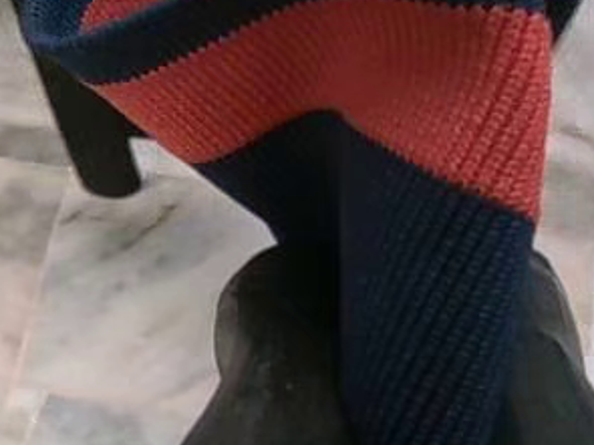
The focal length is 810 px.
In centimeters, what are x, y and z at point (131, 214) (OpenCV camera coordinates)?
(-19.1, -0.9, 94.5)

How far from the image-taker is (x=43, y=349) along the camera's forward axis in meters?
0.850

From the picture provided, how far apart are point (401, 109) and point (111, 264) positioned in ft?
2.856

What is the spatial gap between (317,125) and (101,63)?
2.0 centimetres

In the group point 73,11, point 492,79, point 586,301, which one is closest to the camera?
point 492,79

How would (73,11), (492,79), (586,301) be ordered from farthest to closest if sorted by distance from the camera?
(586,301), (73,11), (492,79)

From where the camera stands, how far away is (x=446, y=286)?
5.7 centimetres

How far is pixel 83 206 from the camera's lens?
3.131ft

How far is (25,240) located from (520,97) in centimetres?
93.6

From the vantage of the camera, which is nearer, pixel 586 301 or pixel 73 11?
pixel 73 11

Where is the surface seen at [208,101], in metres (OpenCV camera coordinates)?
(-0.008, -0.011, 0.074)

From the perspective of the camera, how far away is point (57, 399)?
81.4cm

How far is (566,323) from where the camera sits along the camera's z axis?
0.075 meters

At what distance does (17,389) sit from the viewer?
82.6cm

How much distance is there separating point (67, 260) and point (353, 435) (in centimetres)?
89.1

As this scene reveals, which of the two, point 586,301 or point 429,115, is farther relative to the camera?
point 586,301

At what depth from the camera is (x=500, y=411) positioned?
0.059m

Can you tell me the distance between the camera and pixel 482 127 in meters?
0.057

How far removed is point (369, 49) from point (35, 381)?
2.729 feet

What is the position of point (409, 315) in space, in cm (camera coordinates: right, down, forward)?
(0.8, 0.7, 5.8)

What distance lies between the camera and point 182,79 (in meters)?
0.072

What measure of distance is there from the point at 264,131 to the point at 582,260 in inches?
33.63

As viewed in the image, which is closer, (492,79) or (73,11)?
(492,79)
